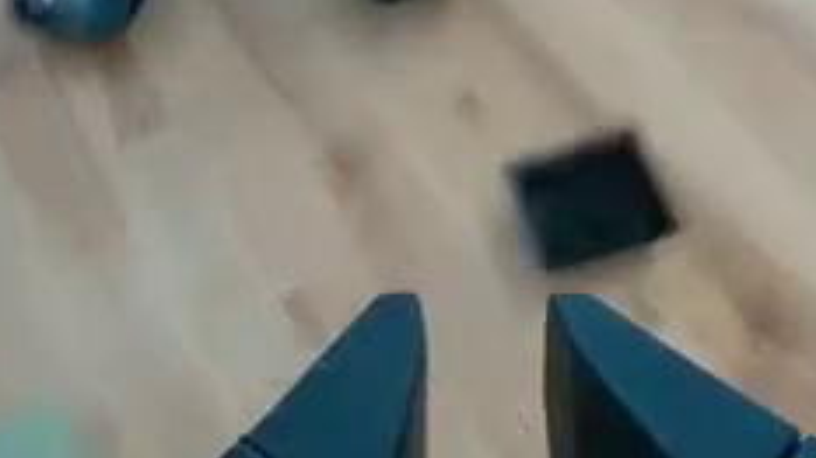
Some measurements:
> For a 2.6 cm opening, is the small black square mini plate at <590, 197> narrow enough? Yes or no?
no
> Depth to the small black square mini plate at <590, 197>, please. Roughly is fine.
51 cm
